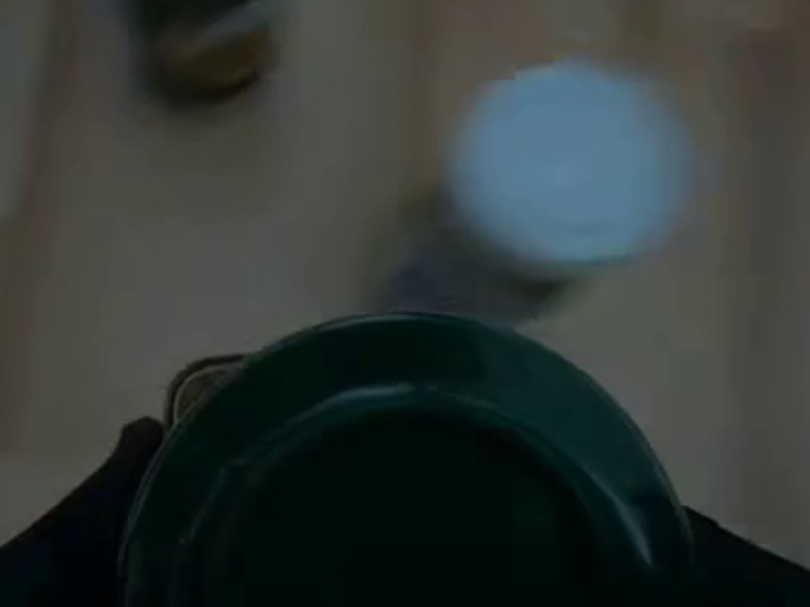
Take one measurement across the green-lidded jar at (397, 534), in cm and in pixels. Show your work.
Real size ≈ 4.8 cm
Edges: (126, 534), (685, 534)
Size in pixels = 685 - 126 = 559 px
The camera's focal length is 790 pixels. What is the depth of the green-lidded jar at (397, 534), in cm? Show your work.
Depth = focal length × real size / size in pixels = 790 × 4.8 / 559 = 6.8 cm
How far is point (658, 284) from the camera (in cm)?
27.7
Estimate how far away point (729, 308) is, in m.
0.28
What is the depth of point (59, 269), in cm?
26.4
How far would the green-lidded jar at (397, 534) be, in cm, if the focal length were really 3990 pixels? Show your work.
Depth = focal length × real size / size in pixels = 3990 × 4.8 / 559 = 34.3 cm
